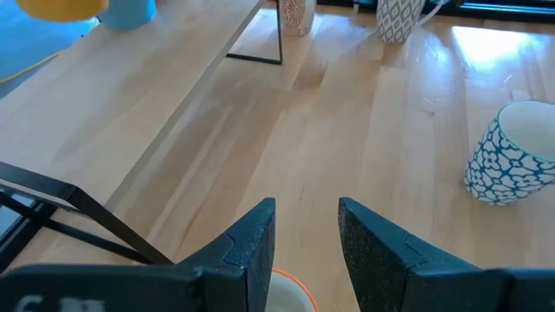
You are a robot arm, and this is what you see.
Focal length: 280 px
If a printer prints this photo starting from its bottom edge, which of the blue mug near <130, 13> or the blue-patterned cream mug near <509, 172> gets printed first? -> the blue-patterned cream mug
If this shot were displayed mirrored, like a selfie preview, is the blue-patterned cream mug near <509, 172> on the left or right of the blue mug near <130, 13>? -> left
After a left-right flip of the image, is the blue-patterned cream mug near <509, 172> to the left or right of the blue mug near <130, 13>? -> left
